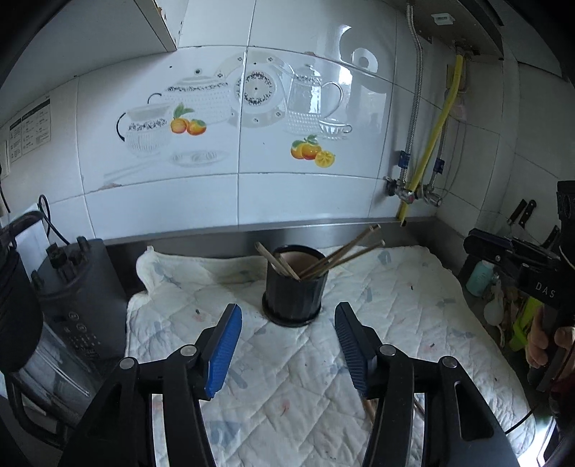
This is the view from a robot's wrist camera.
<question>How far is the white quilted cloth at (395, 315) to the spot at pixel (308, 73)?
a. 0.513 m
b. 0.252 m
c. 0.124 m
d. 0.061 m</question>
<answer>a</answer>
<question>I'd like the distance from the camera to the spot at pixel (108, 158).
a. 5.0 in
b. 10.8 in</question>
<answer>b</answer>
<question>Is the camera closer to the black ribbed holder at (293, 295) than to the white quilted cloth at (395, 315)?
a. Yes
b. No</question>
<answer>a</answer>
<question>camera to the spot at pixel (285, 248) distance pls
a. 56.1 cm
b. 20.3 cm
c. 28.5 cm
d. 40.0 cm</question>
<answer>d</answer>
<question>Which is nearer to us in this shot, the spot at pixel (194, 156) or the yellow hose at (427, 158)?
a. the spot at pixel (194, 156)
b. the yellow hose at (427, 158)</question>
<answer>a</answer>
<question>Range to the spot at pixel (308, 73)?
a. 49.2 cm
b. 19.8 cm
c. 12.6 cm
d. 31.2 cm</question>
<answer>d</answer>
